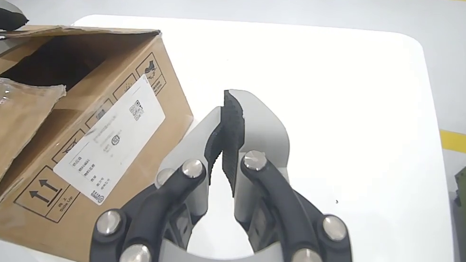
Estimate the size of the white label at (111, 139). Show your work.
True span ≈ 12.4 cm
Endpoints: (76, 188), (151, 87)
Span in the image = √((151 − 76)² + (188 − 87)²) = 126 px
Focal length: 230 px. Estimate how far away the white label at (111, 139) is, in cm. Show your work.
Depth = focal length × true span / span in the image = 230 × 12.4 / 126 = 22.6 cm
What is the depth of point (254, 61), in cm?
46.7
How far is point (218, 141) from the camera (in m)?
0.111
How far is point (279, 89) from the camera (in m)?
0.404
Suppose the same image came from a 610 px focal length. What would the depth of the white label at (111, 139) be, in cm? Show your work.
Depth = focal length × true span / span in the image = 610 × 12.4 / 126 = 60.0 cm
